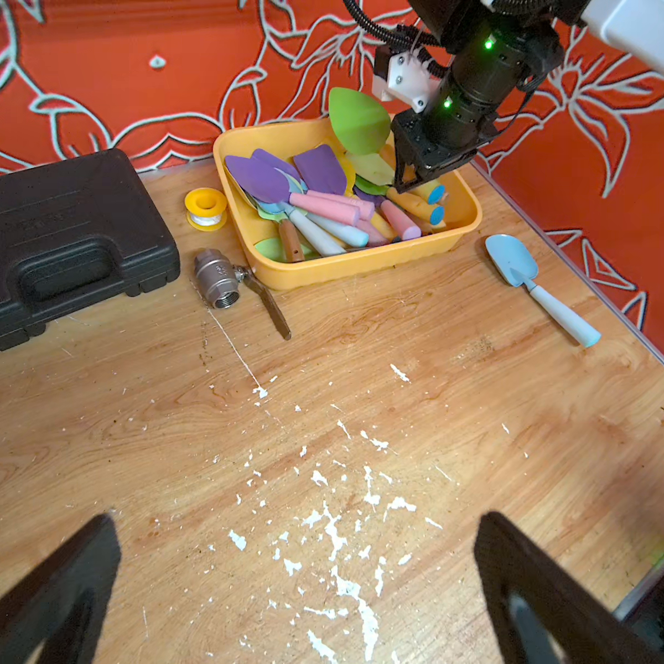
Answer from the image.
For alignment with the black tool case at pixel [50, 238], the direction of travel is left.
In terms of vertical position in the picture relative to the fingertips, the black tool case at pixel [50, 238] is further up.
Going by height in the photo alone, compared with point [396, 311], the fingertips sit lower.
